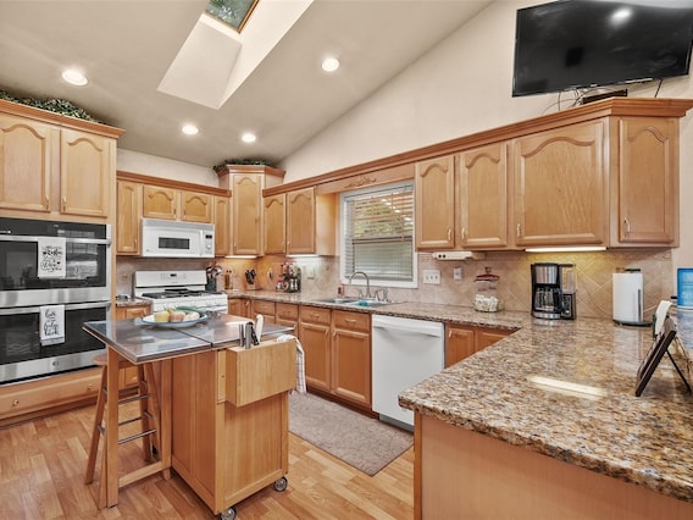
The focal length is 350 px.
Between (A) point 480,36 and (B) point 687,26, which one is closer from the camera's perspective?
(B) point 687,26

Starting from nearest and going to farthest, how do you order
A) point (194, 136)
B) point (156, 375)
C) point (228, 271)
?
point (156, 375)
point (194, 136)
point (228, 271)

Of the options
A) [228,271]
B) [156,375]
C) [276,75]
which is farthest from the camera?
[228,271]

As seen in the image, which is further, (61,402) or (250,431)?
(61,402)

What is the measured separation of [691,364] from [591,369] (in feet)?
0.96

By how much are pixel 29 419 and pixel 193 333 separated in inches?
86.7

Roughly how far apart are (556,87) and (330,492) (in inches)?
115

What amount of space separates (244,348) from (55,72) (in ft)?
9.73

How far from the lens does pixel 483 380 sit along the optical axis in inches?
41.9

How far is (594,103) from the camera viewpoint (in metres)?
2.08

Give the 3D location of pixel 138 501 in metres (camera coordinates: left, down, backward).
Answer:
(1.11, 1.29, -1.88)

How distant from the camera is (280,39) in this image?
9.80 feet

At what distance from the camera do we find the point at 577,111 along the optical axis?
2146 millimetres

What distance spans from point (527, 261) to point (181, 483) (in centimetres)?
275

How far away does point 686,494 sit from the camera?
542 mm

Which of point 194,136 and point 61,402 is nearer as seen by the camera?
point 61,402

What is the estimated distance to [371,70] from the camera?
11.3ft

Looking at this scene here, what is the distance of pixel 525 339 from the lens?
1645 mm

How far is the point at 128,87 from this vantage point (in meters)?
3.19

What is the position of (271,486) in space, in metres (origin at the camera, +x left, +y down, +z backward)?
(0.43, 1.30, -2.00)

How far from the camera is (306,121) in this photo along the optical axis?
4.07 metres

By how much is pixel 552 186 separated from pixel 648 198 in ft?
1.69

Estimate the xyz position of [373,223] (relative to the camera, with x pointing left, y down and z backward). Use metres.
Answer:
(-0.30, -0.39, -3.77)
